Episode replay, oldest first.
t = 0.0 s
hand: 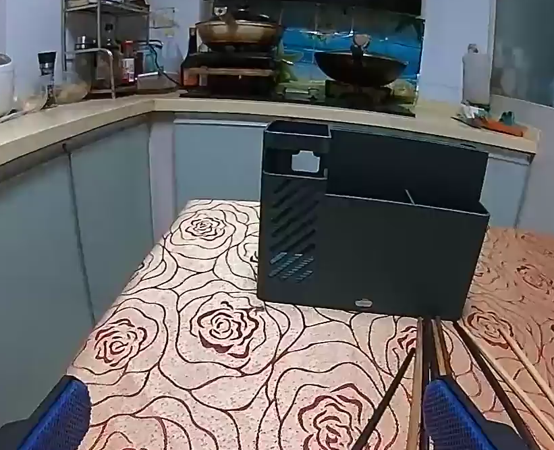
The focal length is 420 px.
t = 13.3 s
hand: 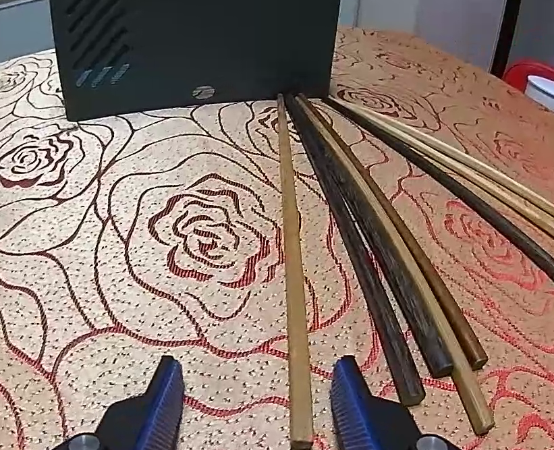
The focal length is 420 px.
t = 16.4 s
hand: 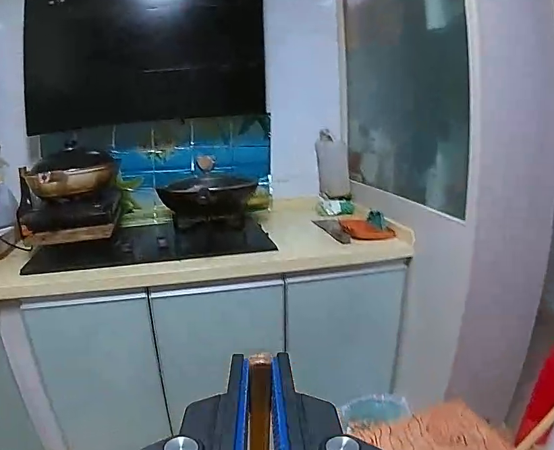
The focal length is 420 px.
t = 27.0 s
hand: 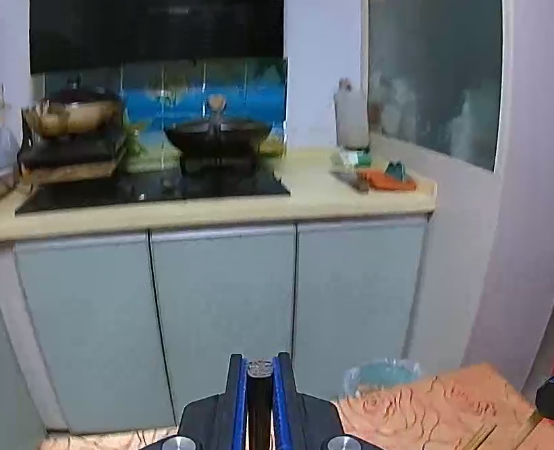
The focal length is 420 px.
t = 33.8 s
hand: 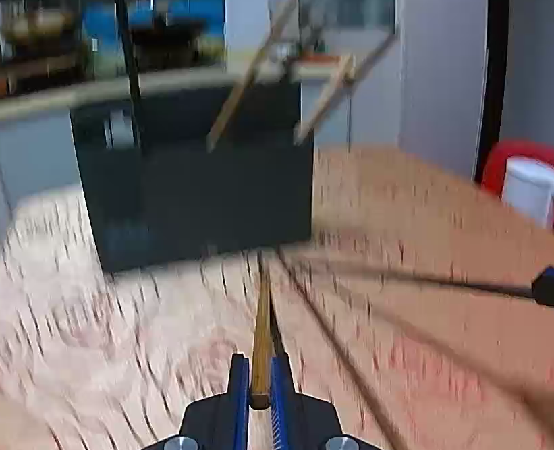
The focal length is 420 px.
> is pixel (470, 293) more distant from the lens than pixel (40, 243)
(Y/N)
N.
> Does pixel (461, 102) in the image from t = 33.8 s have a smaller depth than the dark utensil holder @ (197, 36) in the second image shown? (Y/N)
N.
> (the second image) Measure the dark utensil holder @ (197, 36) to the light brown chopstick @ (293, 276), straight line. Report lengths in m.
Approx. 0.20 m.
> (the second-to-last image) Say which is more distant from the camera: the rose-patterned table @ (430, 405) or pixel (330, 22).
Pixel (330, 22).
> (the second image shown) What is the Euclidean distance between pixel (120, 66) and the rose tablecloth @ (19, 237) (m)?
Approx. 0.15 m.
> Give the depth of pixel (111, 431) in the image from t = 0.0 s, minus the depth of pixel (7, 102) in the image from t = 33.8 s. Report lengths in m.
-0.81 m.
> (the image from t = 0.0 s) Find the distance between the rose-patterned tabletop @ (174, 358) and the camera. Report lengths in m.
Approx. 0.31 m.
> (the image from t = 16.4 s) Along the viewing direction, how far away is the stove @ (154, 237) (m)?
Approx. 1.27 m.
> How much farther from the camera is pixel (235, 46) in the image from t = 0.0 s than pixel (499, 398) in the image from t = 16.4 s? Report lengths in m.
0.24 m.
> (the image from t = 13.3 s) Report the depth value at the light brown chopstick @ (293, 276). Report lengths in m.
Approx. 0.16 m.
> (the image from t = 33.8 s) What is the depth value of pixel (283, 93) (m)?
Approx. 0.39 m.
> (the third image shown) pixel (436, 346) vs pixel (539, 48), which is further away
Pixel (436, 346).
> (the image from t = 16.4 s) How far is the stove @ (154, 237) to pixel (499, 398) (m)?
Approx. 1.21 m.
